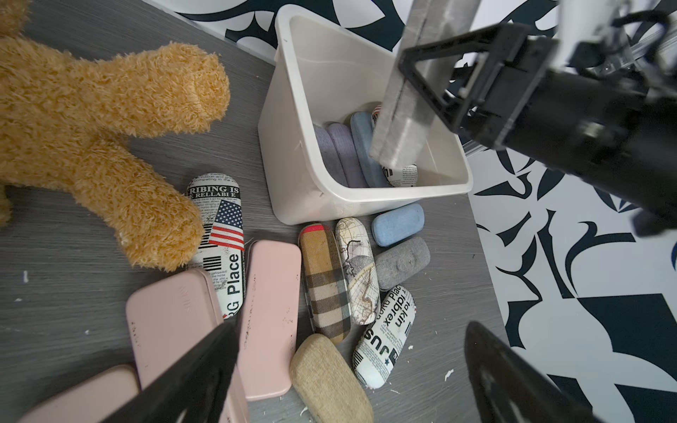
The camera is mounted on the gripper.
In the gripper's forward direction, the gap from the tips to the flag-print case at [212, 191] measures 201 mm.
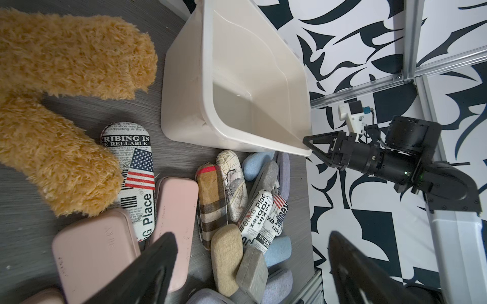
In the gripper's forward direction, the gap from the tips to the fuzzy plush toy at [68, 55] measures 99 mm.
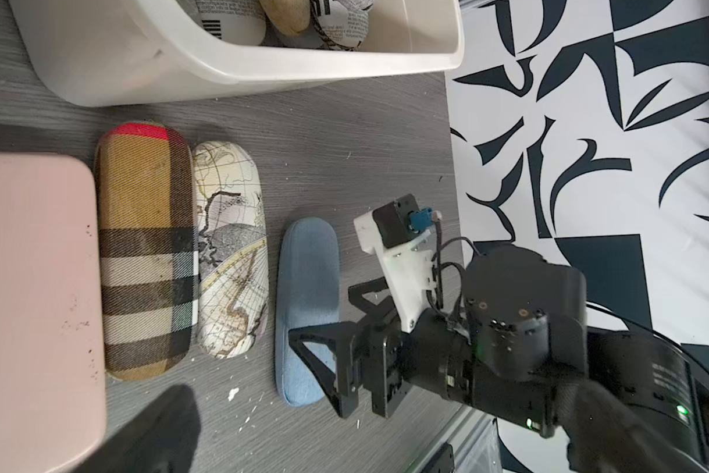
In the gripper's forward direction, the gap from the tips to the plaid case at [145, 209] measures 153 mm.
